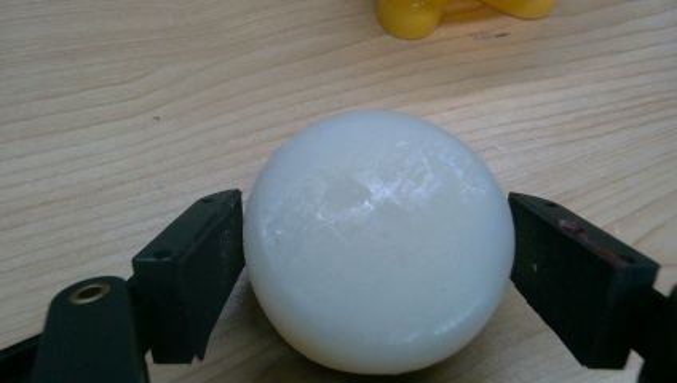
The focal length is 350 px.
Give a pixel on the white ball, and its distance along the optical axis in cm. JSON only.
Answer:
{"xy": [377, 240], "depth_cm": 7.5}

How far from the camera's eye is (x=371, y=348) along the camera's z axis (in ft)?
0.226

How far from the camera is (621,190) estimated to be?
4.95 inches

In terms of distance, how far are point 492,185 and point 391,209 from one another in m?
0.027

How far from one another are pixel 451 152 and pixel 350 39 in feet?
0.314

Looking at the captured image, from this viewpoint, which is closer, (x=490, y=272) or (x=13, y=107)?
(x=490, y=272)

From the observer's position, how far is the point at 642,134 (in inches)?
5.42

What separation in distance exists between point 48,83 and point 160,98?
0.153ft

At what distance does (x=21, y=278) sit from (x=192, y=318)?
8.0 cm

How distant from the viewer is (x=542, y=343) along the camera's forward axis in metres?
0.102

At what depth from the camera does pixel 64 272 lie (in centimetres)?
10.7

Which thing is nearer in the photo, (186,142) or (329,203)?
(329,203)

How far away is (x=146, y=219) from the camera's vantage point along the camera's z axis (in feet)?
0.378

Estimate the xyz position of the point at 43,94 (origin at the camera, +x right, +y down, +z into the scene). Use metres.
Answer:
(-0.117, -0.039, 0.137)

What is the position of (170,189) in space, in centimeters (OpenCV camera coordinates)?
(-5.9, -0.1, 12.0)

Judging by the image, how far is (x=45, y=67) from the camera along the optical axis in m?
0.143

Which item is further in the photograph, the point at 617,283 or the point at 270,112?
the point at 270,112

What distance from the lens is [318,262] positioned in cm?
7.4
